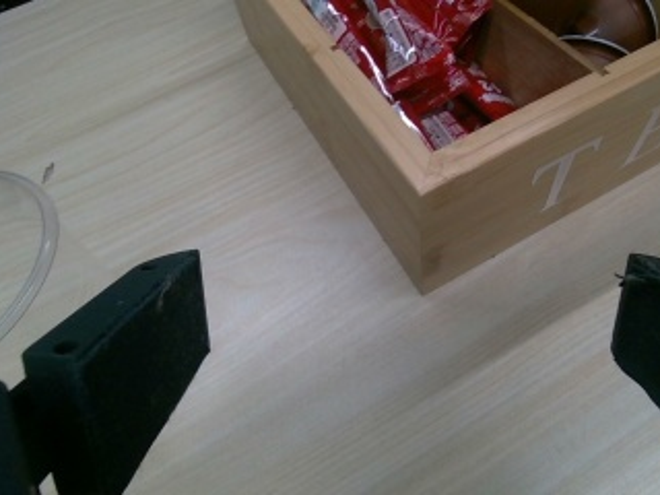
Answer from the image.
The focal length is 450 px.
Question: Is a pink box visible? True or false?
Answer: False.

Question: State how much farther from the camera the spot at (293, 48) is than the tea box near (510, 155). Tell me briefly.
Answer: Estimated 60 millimeters.

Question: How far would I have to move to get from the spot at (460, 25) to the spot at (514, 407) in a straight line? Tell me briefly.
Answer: Around 155 millimeters.

